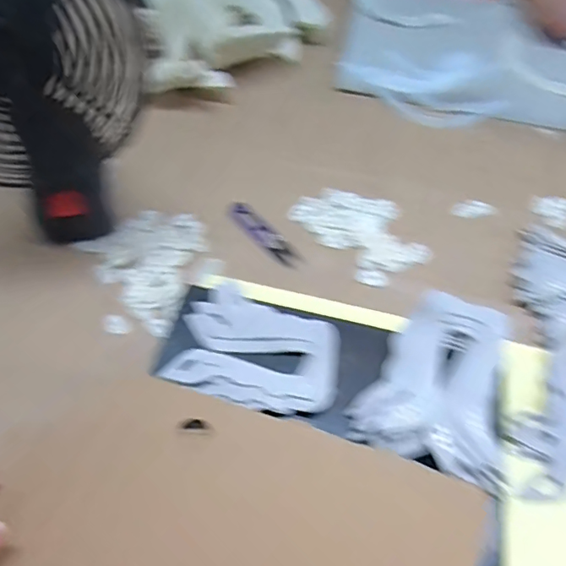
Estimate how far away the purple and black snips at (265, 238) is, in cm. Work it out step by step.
Opposite edges: (230, 205), (293, 265)
Real size ≈ 9.5 cm
Size in the image = sqrt((293 - 230)^2 + (265 - 205)^2) = 87 px
Focal length ≈ 500 px
Distance from the camera = focal length * real size / size in the image = 500 * 9.5 / 87 = 54.6 cm
